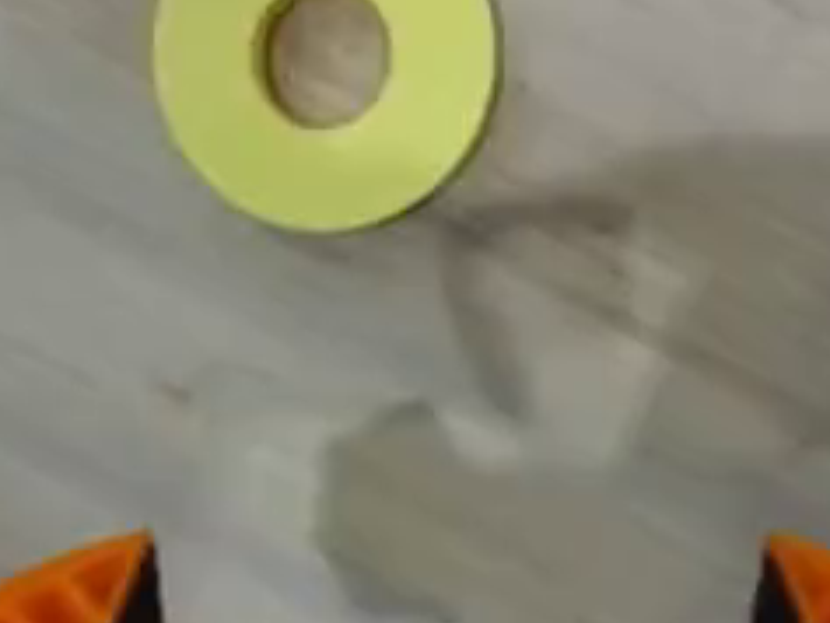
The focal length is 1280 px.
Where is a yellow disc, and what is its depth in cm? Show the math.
Pixel: (309, 176)
Edges: (155, 54), (495, 54)
Size in pixels = 495 - 155 = 340 px
Physical size ≈ 8.9 cm
Depth = focal length × physical size / size in pixels = 1280 × 8.9 / 340 = 33.5 cm
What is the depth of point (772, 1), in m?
0.331
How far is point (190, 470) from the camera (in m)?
0.376
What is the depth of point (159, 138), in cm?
35.6
